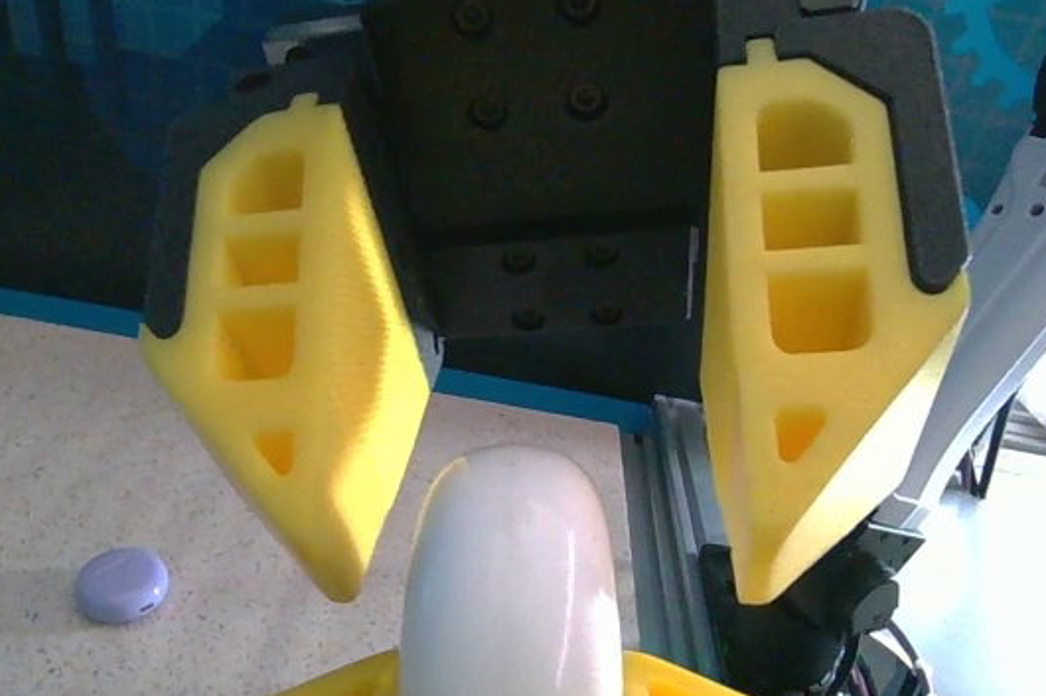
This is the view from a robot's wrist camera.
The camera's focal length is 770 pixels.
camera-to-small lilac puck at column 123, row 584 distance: 44 cm
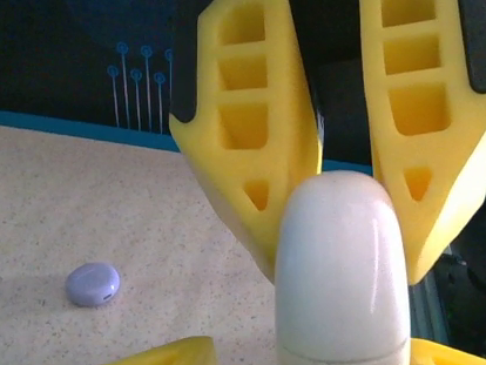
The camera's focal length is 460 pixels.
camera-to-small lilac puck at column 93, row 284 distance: 45 cm
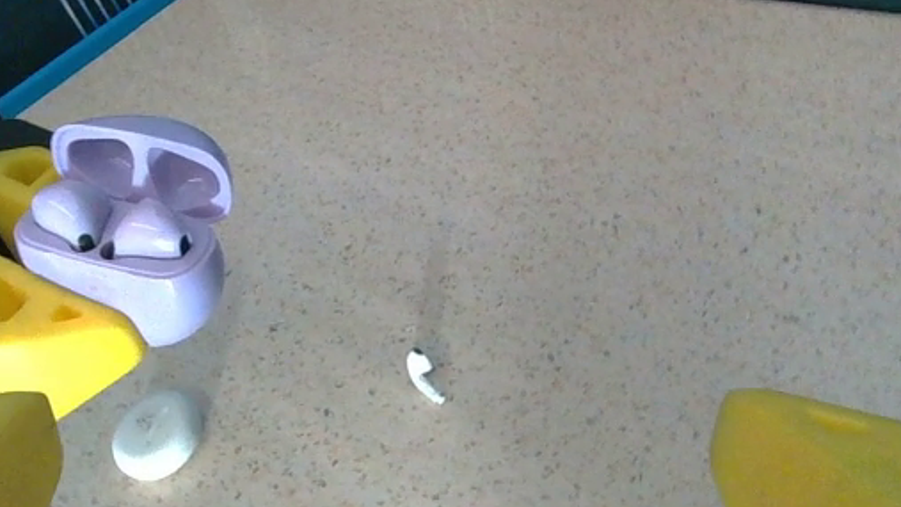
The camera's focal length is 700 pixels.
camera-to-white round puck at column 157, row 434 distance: 37 cm
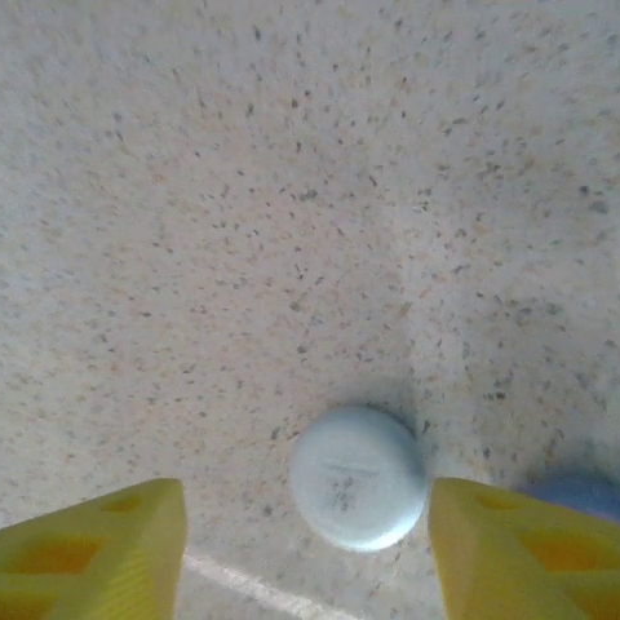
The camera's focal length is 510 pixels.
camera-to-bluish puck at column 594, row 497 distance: 15 cm
